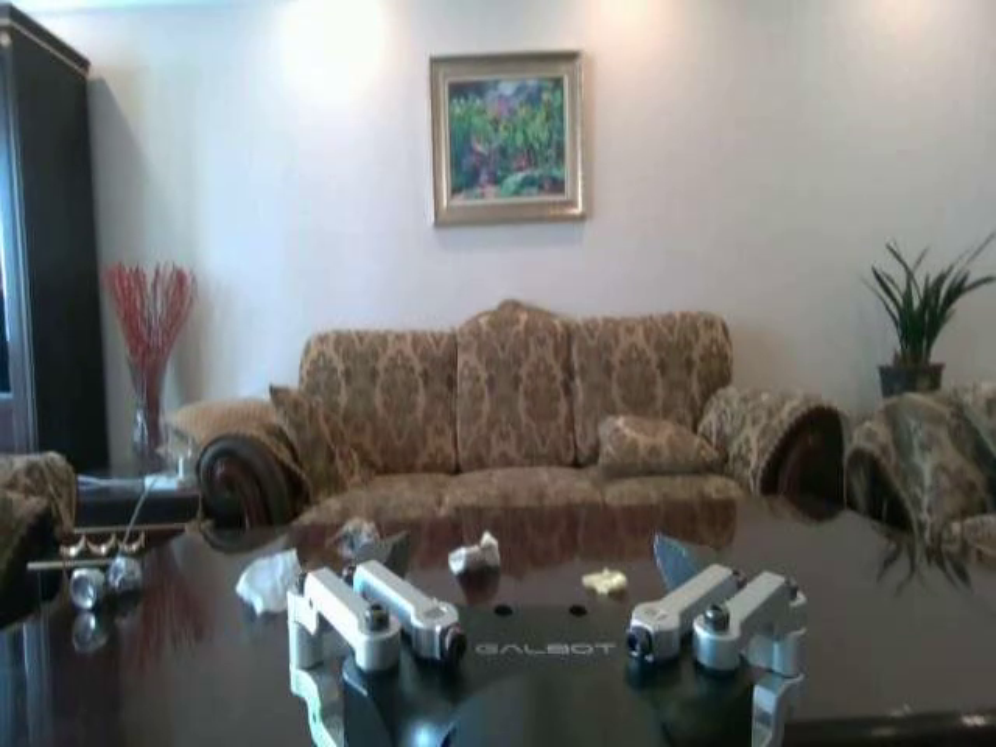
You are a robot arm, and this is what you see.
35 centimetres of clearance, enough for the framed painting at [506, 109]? nope
